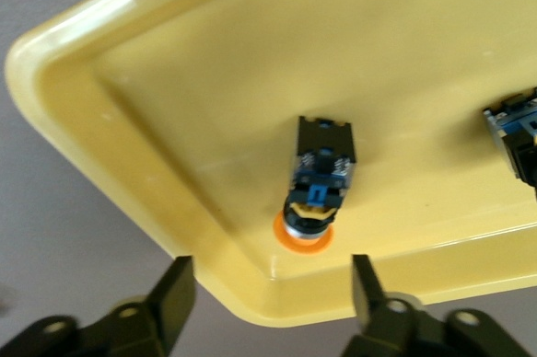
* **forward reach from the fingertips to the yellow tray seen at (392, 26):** 0.012 metres
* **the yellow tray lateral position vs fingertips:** right by 0.055 metres
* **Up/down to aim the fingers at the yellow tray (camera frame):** up
